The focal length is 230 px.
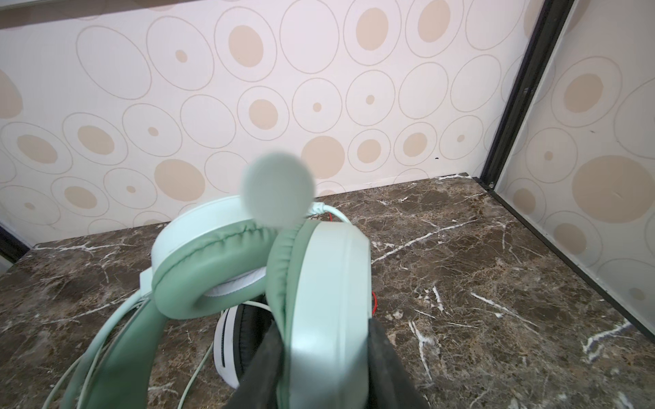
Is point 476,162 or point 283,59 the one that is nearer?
point 283,59

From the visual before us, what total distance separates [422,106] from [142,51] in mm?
533

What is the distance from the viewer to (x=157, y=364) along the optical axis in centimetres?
33.6

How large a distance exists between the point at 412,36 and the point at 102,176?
694 millimetres

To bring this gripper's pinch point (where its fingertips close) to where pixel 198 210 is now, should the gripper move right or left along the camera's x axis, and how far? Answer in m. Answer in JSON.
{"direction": "left", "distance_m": 0.073}

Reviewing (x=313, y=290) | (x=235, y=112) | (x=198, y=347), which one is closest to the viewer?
(x=313, y=290)

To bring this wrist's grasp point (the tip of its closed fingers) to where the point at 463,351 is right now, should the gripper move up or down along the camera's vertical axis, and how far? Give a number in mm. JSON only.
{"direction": "down", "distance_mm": 139}

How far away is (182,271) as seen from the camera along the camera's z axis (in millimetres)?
124

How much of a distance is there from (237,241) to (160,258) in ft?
0.139

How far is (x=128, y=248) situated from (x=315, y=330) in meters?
0.629

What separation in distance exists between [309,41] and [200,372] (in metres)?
0.519

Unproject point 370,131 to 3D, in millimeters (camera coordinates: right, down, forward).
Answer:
(99, -148, 519)

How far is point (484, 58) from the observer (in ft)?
1.495

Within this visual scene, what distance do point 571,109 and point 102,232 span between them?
1044 millimetres

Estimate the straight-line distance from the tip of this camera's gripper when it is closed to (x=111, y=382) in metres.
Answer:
0.159

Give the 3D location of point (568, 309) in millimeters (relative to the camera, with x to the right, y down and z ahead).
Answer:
(352, 148, 333)

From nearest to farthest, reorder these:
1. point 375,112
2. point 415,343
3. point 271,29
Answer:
point 415,343
point 271,29
point 375,112

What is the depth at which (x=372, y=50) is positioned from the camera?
1.399 feet

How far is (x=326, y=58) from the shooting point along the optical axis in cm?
42.6

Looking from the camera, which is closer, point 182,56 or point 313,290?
point 313,290

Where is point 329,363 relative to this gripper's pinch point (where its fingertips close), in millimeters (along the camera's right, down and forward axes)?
(2, -1, -21)

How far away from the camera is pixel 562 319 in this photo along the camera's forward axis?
32.5 centimetres

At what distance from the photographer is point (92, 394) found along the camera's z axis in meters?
0.140

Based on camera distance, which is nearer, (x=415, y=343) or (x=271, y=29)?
(x=415, y=343)

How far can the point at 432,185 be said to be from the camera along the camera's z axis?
577 mm

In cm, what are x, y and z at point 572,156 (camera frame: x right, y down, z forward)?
(45.3, -7.8, 42.4)

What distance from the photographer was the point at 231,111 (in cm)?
46.0
